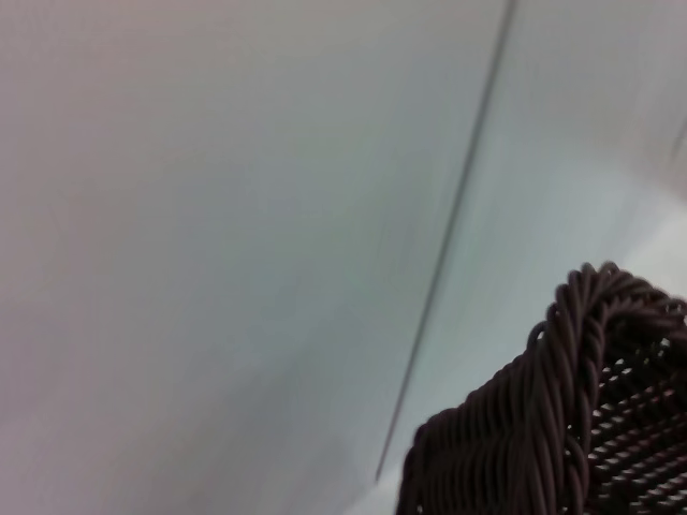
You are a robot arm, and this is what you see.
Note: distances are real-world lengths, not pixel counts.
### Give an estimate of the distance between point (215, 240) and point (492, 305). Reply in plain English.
The distance separating point (215, 240) and point (492, 305) is roughly 266 millimetres.

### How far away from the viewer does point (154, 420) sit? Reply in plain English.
From the viewpoint of this photo, point (154, 420) is 215 millimetres away.

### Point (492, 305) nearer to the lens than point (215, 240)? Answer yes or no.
no

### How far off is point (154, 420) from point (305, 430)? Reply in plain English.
From point (305, 430) to point (154, 420) it is 105 millimetres.

